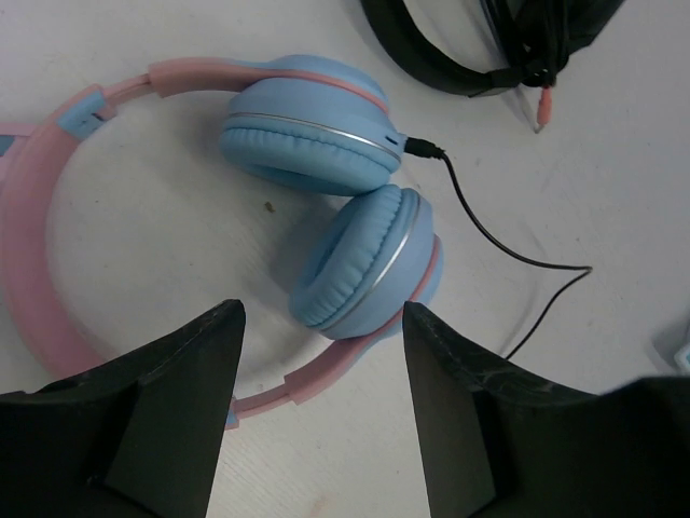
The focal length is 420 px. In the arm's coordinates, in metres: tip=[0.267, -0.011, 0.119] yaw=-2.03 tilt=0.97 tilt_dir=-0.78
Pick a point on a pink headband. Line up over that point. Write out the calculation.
Pink headband: pixel (35, 161)
Going straight down, the gripper lands at: (254, 294)
Gap right in the picture ≈ -0.104 m
Gap up in the picture ≈ 0.064 m
Picture right, in the arm's axes = (cos(yaw), sin(yaw)) = (cos(-2.03), sin(-2.03)) = (-0.443, -0.896)
Picture up, in the arm's axes = (-sin(yaw), cos(yaw)) = (0.896, -0.443)
Move = gap right × picture right + gap up × picture up = -0.104 × (-0.443, -0.896) + 0.064 × (0.896, -0.443) = (0.103, 0.065) m
Target = tip + move = (0.267, -0.011) + (0.103, 0.065) = (0.370, 0.054) m
Distance to move = √(0.103² + 0.065²) = 0.122 m
Lined up before the move (within 0.02 m)? 0.122 ≥ 0.02, so no
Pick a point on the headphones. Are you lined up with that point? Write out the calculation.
Headphones: pixel (307, 126)
Going straight down, the gripper lands at: (254, 294)
Gap right in the picture ≈ 0.003 m
Gap up in the picture ≈ 0.074 m
Picture right, in the arm's axes = (cos(yaw), sin(yaw)) = (cos(-2.03), sin(-2.03)) = (-0.443, -0.896)
Picture up, in the arm's axes = (-sin(yaw), cos(yaw)) = (0.896, -0.443)
Move = gap right × picture right + gap up × picture up = 0.003 × (-0.443, -0.896) + 0.074 × (0.896, -0.443) = (0.065, -0.035) m
Target = tip + move = (0.267, -0.011) + (0.065, -0.035) = (0.332, -0.046) m
Distance to move = √(0.065² + (-0.035)²) = 0.074 m
Lined up (within 0.02 m)? 0.074 ≥ 0.02, so no
